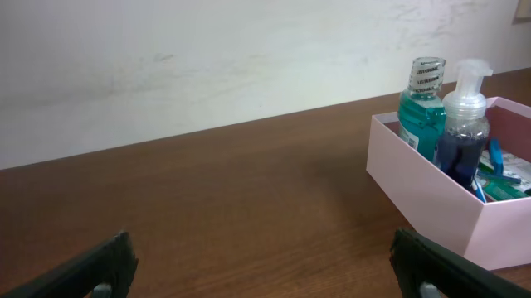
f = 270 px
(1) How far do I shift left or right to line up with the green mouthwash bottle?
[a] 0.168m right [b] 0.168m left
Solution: a
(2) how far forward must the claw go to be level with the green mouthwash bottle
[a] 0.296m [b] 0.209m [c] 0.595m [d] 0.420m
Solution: b
